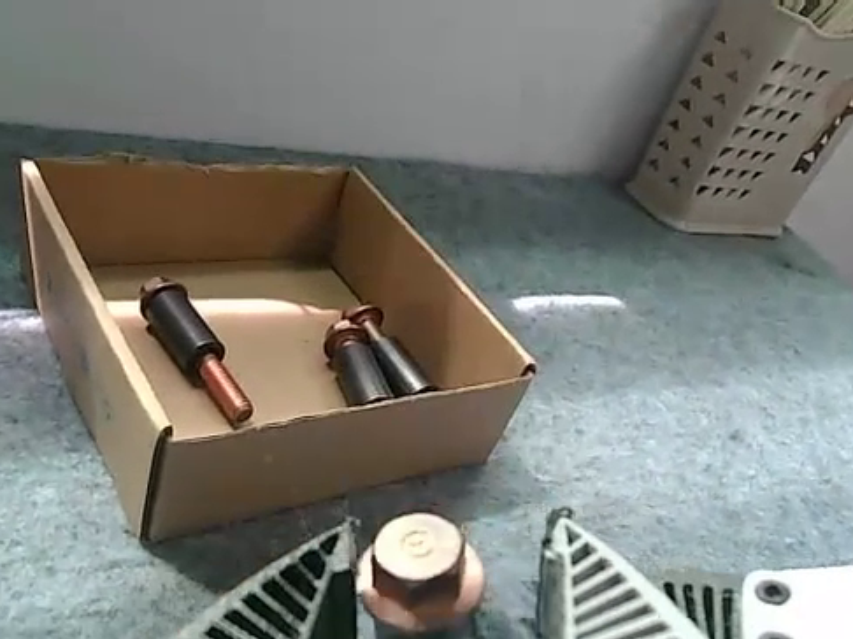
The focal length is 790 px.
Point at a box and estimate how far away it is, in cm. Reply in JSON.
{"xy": [318, 466], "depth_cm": 27.1}
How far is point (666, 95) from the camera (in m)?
0.613
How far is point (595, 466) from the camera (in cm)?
35.9
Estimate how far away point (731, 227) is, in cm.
64.5
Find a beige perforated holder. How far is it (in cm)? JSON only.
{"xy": [766, 107], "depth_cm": 56.5}
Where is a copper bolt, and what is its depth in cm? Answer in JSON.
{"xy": [420, 571], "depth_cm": 12.0}
